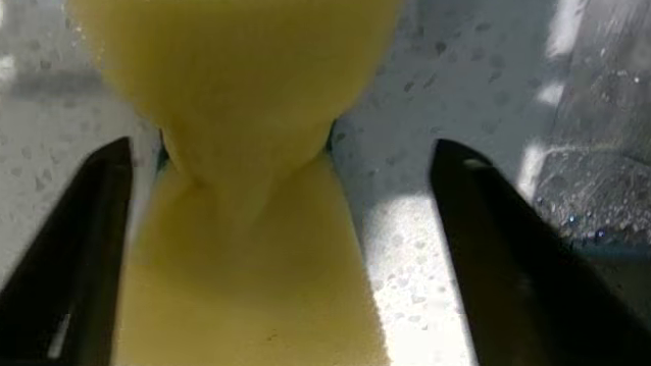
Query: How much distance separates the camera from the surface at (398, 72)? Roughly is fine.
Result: Depth: 14cm.
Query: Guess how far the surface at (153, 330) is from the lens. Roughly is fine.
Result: That's 13cm.
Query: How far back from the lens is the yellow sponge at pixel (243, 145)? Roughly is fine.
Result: Close to 12cm.
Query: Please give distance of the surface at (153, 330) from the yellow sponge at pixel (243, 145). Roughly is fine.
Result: They're about 4cm apart.
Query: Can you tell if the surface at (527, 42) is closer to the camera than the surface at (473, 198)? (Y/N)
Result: N
